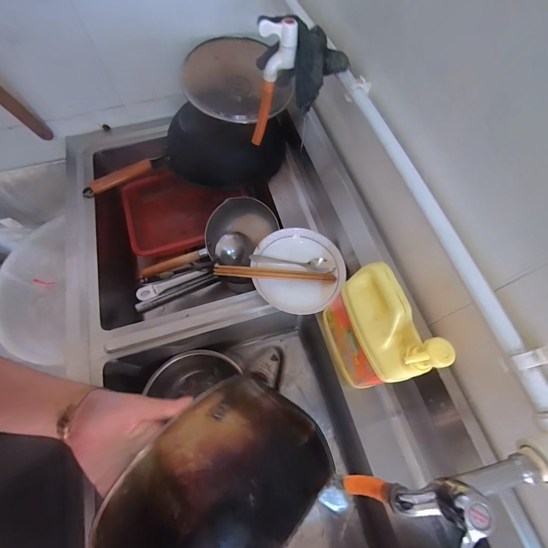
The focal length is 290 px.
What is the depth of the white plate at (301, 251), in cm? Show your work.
Endpoints: (252, 278), (346, 278)
Physical size ≈ 19.3 cm
Size in the image = 346 - 252 = 94 px
Depth = focal length × physical size / size in the image = 290 × 19.3 / 94 = 59.5 cm
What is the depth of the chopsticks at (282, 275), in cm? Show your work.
Endpoints: (212, 270), (336, 277)
Physical size ≈ 24.3 cm
Size in the image = √((336 - 212)² + (277 - 270)²) = 124 px
Depth = focal length × physical size / size in the image = 290 × 24.3 / 124 = 56.8 cm
